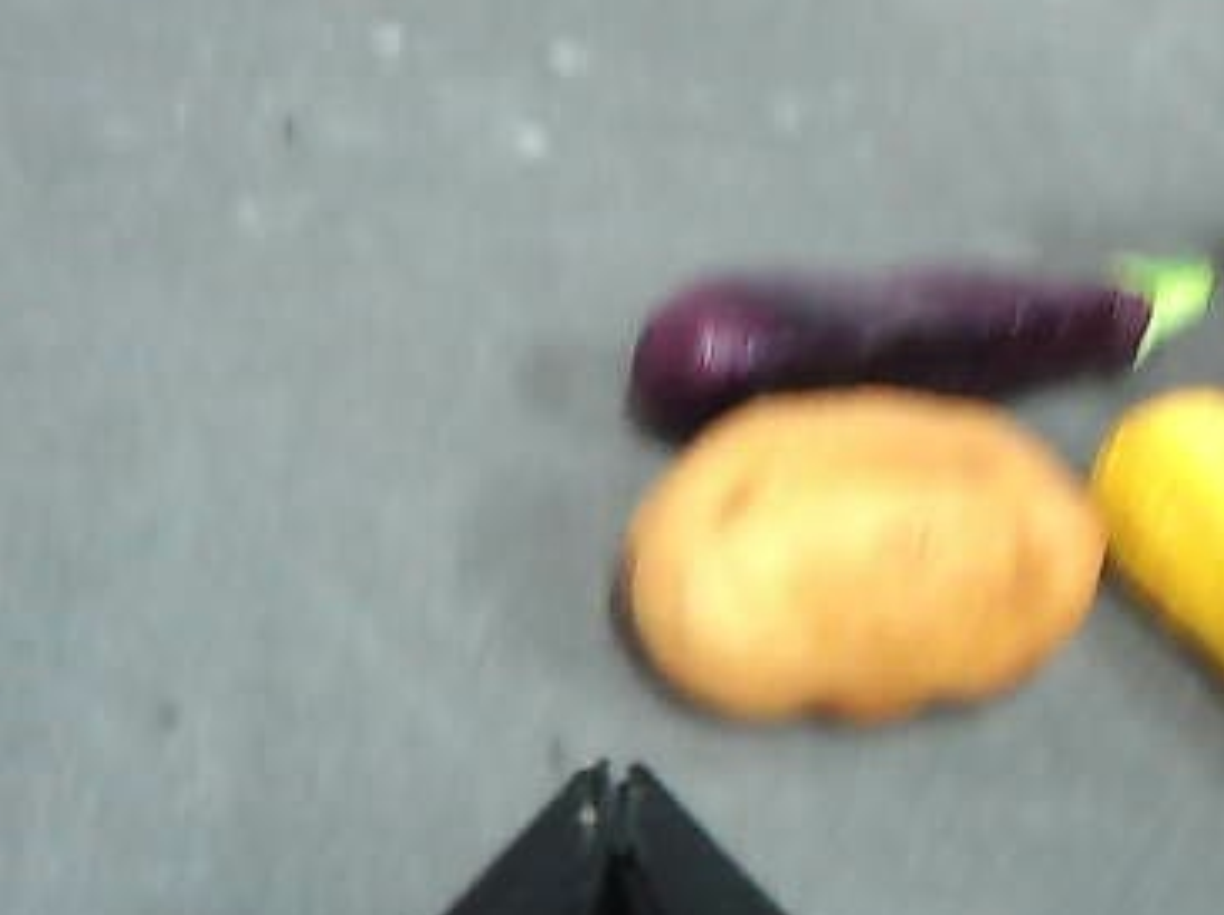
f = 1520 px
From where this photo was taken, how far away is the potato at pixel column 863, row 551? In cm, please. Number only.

27.3

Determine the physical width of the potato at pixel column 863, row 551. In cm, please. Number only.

6.5

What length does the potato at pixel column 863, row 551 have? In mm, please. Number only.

92

